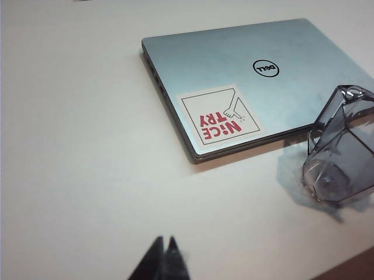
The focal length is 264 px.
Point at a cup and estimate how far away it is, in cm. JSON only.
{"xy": [339, 151], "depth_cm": 25.5}
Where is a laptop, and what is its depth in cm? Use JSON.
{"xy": [245, 70], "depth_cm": 39.4}
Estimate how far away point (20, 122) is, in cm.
31.7
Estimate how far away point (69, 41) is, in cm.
42.0
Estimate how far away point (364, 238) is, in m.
0.280
